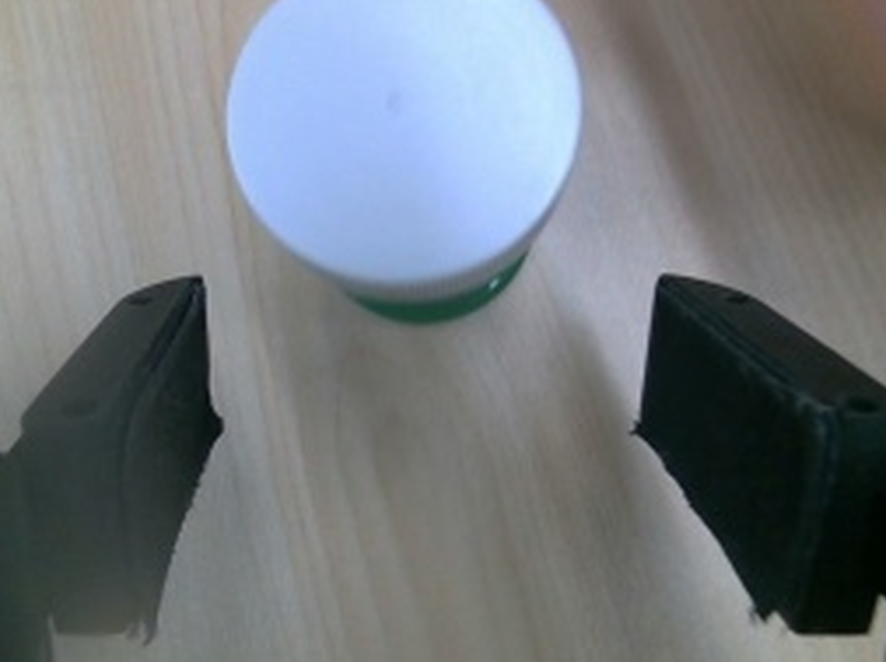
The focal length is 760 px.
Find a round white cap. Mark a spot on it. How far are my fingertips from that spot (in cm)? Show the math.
Where the fingertips would meet: pixel (419, 341), depth ≈ 11.2 cm
Round white cap: pixel (404, 99), depth ≈ 8.3 cm
Ahead = object depth - fingertip depth = 8.3 - 11.2 = -2.9 cm
Right of the fingertips ≈ -0.4 cm
Down from the fingertips ≈ -2.8 cm
Total distance = sqrt(ahead^2 + right^2 + down^2) = sqrt((-2.9)^2 + (-0.4)^2 + (-2.8)^2) = 4.1 cm
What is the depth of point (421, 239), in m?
0.081
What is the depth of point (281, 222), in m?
0.083
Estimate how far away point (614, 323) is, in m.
0.130
